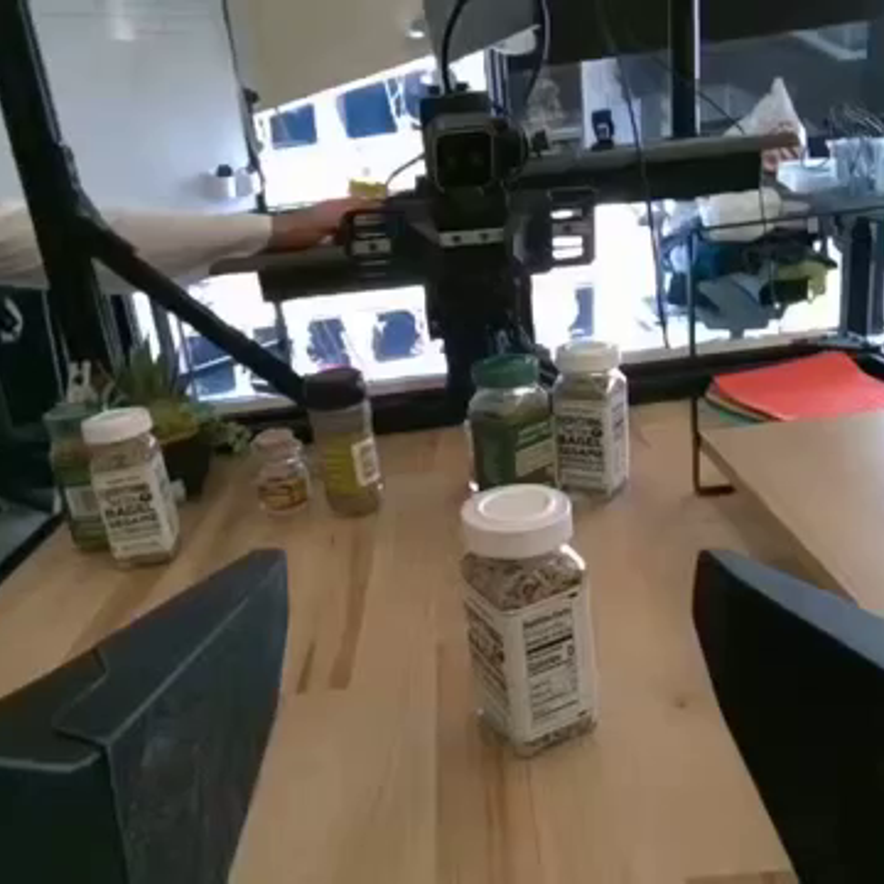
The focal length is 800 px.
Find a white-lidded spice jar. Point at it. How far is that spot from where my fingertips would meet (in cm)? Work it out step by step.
Where the fingertips would meet: at (497, 582), depth ≈ 10.9 cm
White-lidded spice jar: at (593, 389), depth ≈ 54.5 cm
Ahead = object depth - fingertip depth = 54.5 - 10.9 = 43.6 cm
Right of the fingertips ≈ 10.7 cm
Down from the fingertips ≈ -5.8 cm
Distance = √(ahead² + right² + down²) = √(43.6² + 10.7² + (-5.8)²) = 45.3 cm
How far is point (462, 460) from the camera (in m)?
0.678
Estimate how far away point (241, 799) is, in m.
0.088
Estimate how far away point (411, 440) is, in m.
0.742
